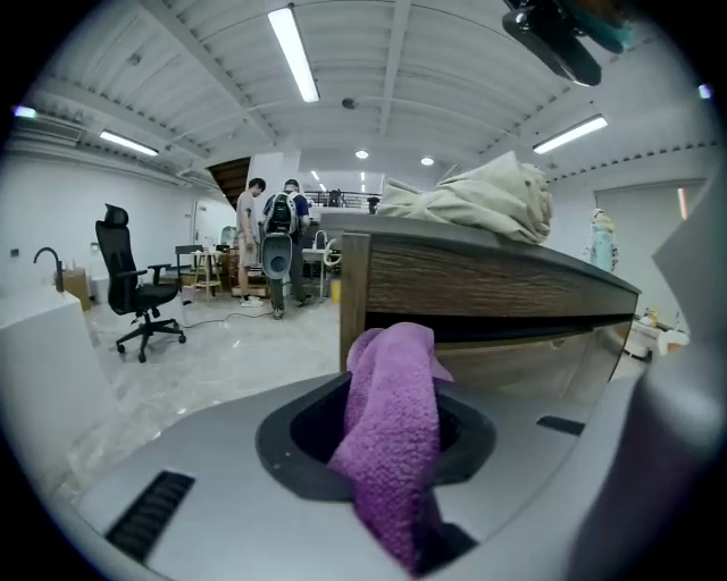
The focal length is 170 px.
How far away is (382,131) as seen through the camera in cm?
205.0

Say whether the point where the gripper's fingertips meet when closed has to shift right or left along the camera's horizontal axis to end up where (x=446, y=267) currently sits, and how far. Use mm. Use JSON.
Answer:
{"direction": "right", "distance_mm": 48}

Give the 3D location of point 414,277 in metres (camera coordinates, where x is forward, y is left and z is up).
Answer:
(0.115, -0.032, 0.008)

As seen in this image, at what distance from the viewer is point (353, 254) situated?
10.9 cm

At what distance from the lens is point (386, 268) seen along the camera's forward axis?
0.113 metres

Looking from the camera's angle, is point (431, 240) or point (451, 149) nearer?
point (431, 240)

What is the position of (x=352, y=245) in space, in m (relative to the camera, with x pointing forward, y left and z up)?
(0.108, 0.009, 0.028)

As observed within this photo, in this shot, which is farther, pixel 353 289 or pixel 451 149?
pixel 451 149

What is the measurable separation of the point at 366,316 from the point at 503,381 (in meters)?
0.170

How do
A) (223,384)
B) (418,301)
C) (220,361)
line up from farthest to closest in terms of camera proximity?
(220,361)
(223,384)
(418,301)

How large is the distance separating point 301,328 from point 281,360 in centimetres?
51.4

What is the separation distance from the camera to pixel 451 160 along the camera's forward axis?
2.422 metres

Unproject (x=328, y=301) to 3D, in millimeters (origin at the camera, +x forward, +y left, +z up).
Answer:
(2477, 567, -175)

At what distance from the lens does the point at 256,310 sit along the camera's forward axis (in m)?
1.867

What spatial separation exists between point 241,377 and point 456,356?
1173mm

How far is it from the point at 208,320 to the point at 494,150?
471.4cm

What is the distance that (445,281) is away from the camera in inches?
4.57

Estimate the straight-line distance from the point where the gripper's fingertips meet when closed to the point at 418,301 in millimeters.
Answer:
54

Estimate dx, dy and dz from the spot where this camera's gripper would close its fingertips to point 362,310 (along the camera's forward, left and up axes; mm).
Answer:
(5, 11, 39)

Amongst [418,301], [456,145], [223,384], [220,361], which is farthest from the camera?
[456,145]

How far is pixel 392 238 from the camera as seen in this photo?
109 mm

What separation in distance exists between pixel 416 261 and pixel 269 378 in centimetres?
111.5

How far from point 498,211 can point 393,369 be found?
0.125 metres

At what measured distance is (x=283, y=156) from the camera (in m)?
2.398

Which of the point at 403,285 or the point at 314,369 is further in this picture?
the point at 314,369

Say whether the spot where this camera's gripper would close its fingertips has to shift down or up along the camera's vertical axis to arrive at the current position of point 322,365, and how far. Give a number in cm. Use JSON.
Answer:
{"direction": "down", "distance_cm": 44.9}

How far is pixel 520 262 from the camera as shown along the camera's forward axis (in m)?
0.116
